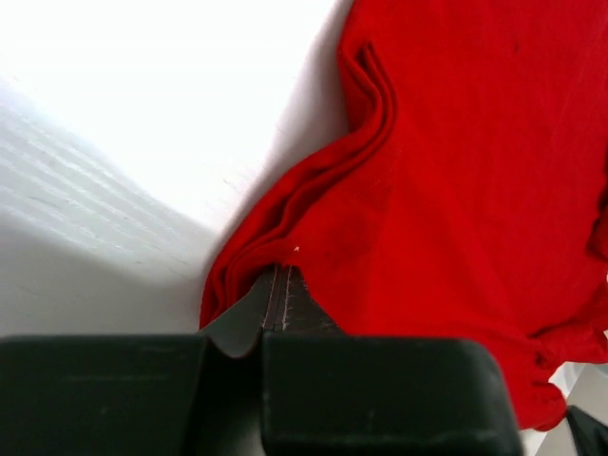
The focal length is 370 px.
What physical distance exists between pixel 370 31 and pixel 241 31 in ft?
0.186

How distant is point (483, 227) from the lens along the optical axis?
0.242 meters

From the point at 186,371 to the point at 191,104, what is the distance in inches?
3.62

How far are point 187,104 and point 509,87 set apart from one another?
188 mm

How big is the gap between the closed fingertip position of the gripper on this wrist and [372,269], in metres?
0.052

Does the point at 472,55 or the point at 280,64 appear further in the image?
the point at 472,55

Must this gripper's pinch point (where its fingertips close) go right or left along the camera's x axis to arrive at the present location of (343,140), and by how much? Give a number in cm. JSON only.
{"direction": "right", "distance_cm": 2.3}

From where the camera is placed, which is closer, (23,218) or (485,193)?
(23,218)

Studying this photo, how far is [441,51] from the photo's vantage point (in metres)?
0.170

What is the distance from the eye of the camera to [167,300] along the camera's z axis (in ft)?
0.416

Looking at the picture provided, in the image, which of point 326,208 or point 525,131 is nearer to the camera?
point 326,208

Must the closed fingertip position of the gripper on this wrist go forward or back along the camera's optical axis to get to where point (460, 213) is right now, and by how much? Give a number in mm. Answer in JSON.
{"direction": "forward", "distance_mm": 68}

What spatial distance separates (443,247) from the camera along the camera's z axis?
21.4 cm

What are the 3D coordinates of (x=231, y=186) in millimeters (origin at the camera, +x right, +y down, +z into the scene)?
(-22, -15, 127)

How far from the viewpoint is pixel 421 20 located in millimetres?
157

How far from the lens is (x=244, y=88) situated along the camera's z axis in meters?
0.118

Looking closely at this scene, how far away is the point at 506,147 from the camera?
0.748ft

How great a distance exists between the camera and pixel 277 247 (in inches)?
5.50

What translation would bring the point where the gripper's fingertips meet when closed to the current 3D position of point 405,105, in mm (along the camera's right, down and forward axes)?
(54, -73, 18)

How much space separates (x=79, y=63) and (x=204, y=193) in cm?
4.9

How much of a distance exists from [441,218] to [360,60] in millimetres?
100

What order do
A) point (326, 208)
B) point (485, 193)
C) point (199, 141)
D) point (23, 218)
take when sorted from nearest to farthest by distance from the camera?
point (23, 218) < point (199, 141) < point (326, 208) < point (485, 193)

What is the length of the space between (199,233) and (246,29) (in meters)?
0.066

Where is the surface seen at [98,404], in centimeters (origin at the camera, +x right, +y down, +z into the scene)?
(-1.6, 1.4, 3.0)

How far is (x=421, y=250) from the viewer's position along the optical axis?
205 millimetres

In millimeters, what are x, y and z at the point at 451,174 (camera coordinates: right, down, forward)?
(85, -31, 204)

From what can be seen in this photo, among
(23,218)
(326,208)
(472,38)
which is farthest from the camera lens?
(472,38)
